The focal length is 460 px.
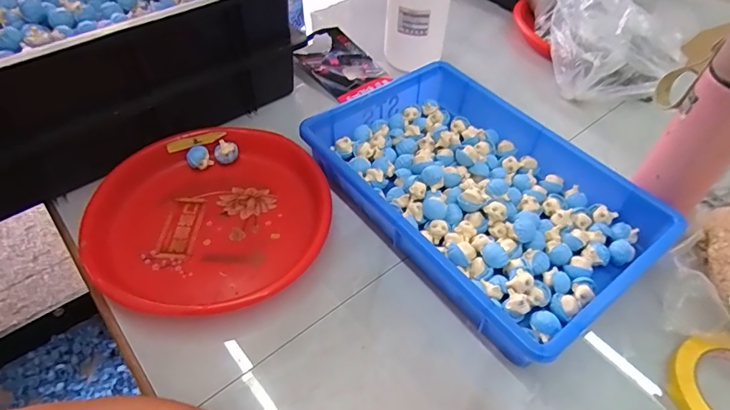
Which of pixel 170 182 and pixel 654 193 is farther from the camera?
pixel 170 182

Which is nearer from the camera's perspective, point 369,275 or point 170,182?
point 369,275

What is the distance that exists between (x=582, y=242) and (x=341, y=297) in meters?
0.266

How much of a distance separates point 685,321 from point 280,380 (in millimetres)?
375

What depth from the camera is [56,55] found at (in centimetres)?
42.3

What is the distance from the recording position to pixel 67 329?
3.709 ft

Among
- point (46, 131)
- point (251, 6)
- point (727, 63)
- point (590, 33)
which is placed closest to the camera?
point (727, 63)

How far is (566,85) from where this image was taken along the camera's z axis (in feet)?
2.196

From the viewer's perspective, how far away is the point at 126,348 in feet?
1.400

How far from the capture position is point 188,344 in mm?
430

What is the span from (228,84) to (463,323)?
393mm

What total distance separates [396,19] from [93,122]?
41.4 centimetres

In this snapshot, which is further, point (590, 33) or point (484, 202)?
point (590, 33)

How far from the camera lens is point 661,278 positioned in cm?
44.1

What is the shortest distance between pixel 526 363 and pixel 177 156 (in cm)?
45.1

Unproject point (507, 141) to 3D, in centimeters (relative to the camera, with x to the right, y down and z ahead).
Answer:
(18.2, -8.2, 58.6)

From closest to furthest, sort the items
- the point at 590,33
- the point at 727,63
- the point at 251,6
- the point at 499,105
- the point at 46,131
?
the point at 727,63 < the point at 46,131 < the point at 251,6 < the point at 499,105 < the point at 590,33

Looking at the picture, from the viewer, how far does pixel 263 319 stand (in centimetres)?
45.2

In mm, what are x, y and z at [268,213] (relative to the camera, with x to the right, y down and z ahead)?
(-110, 9, 525)

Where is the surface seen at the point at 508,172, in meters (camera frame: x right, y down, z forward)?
(0.176, -0.040, 0.561)

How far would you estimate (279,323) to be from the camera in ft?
1.470

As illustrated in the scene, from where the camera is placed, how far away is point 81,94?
466 millimetres

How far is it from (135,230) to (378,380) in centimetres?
30.1
